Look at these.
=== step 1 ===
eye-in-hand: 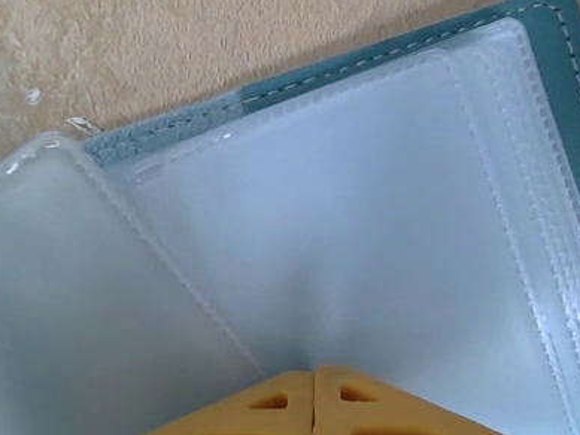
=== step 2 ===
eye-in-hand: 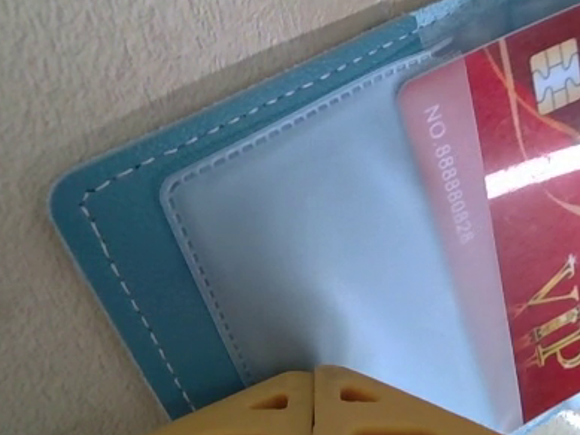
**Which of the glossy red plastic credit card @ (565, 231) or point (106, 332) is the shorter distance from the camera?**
Point (106, 332) is in front.

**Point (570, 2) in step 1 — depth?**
I'd say 9.6 cm.

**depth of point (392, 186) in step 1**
It's roughly 9.3 cm from the lens.

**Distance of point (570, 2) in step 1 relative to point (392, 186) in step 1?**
approx 4.5 cm

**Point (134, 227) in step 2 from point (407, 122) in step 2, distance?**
Around 4.4 cm.

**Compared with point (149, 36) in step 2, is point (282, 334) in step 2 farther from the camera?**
Yep

